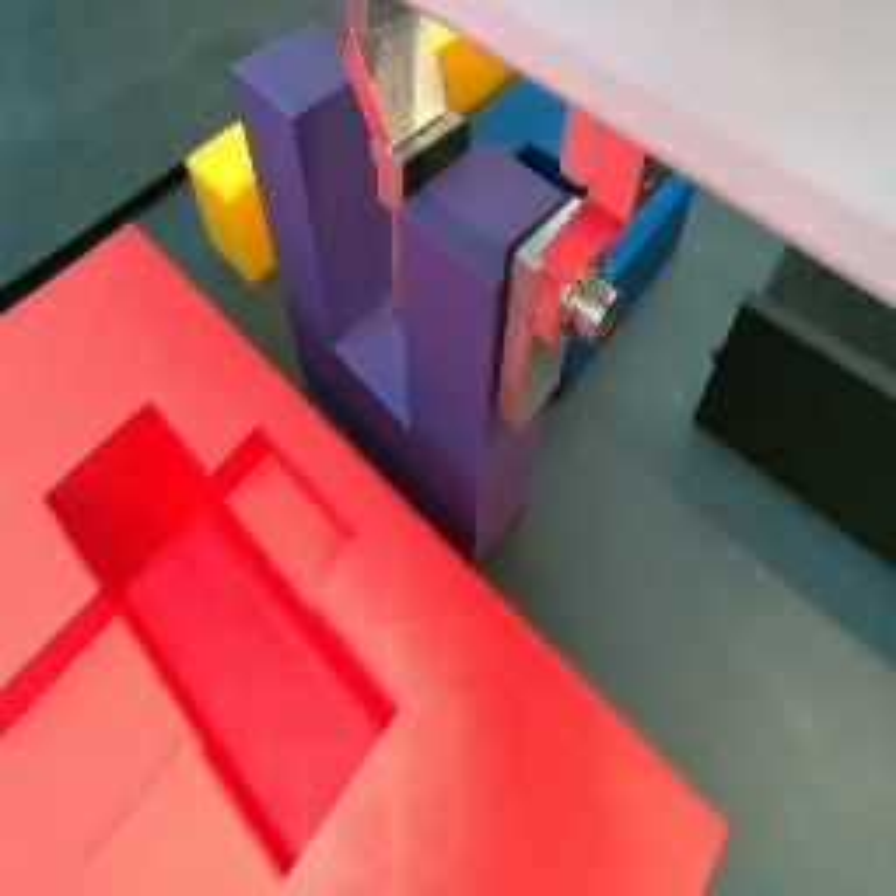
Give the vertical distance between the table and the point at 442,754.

about 5.3 cm

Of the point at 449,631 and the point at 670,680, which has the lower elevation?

the point at 670,680

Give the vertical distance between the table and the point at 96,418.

about 5.4 cm

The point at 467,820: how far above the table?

about 5.3 cm

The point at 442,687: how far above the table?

about 5.3 cm

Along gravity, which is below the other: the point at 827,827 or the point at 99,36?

the point at 827,827

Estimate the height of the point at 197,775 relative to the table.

about 5.3 cm

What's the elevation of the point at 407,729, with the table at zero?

about 5.3 cm

